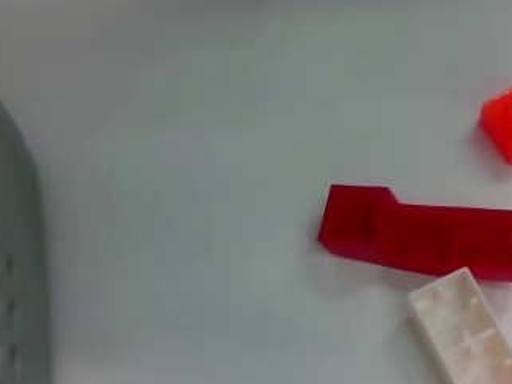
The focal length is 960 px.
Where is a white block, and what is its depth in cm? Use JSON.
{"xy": [473, 351], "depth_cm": 22.0}
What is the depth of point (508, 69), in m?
0.256
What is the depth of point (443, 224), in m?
0.232
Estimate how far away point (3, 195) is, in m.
0.214
